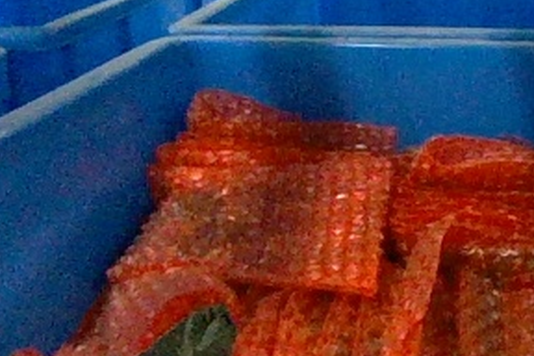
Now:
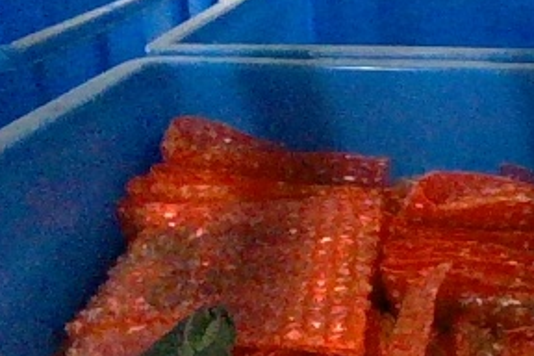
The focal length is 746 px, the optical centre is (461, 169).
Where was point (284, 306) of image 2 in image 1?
[304, 252]
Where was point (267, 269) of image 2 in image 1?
[288, 222]
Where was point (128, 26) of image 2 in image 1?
[147, 13]
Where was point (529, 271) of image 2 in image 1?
[525, 225]
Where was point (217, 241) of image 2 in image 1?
[241, 199]
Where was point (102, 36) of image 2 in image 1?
[124, 20]
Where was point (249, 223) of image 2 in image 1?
[270, 183]
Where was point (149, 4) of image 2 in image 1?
out of view
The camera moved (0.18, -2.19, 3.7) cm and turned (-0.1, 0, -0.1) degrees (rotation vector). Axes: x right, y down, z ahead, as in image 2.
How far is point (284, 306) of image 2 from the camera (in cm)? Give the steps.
In image 1: (304, 252)
Lens distortion: small
Without the rotation = (304, 252) rotated by (0.1, 0, 0.1) degrees = (304, 250)
Shift in y = 250 - 306 = -56 px
Pixels from centre = 250 - 169 = 81 px
Depth = (focal length * move down - pixels from centre * move ahead) / shift = (746 * (-2.19) - 81 * 3.7) / (-56) = (-1633.74 - 299.7) / (-56) = -1933.44 / (-56) = 34.5 cm
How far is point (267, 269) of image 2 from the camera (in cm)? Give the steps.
In image 1: (288, 222)
Lens distortion: small
Without the rotation = (288, 222) rotated by (0.1, 0, 0.1) degrees = (288, 220)
Shift in y = 220 - 269 = -49 px
Pixels from centre = 220 - 169 = 51 px
Depth = (focal length * move down - pixels from centre * move ahead) / shift = (746 * (-2.19) - 51 * 3.7) / (-49) = (-1633.74 - 188.7) / (-49) = -1822.44 / (-49) = 37.2 cm
